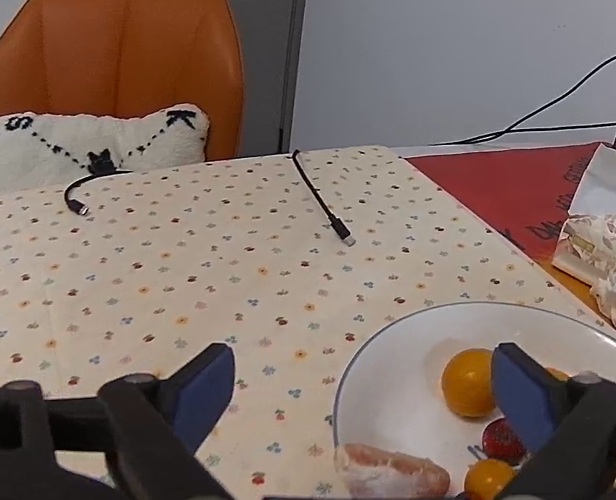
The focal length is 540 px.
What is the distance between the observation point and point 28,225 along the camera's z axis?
1.387 feet

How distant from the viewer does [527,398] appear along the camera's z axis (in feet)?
0.373

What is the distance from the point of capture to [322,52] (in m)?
1.655

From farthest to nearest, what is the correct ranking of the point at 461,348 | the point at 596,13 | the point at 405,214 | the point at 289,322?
the point at 596,13, the point at 405,214, the point at 289,322, the point at 461,348

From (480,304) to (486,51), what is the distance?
35.53 inches

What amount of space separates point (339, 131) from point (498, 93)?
0.669m

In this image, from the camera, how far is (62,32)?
0.804 meters

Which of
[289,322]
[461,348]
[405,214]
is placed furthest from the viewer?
[405,214]

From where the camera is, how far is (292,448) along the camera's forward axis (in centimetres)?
26.8

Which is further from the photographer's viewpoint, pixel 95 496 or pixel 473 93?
pixel 473 93

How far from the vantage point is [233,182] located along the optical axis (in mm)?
522

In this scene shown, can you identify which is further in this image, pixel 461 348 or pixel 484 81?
pixel 484 81

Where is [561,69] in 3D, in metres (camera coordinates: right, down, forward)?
(0.469, -0.338, 0.891)

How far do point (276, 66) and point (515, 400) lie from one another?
5.998 ft

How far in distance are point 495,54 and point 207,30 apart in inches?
23.67

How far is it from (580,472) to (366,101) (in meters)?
1.497

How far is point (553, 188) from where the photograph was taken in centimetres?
59.5

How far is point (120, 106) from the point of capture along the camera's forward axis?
2.878ft

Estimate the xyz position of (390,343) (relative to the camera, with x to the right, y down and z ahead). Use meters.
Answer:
(0.045, 0.051, 0.292)

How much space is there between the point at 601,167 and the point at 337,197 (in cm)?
24.3

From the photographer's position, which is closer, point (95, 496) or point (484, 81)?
point (95, 496)

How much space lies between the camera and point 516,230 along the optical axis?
49.5cm

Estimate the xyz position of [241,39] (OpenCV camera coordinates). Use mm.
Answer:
(-231, -696, 1696)
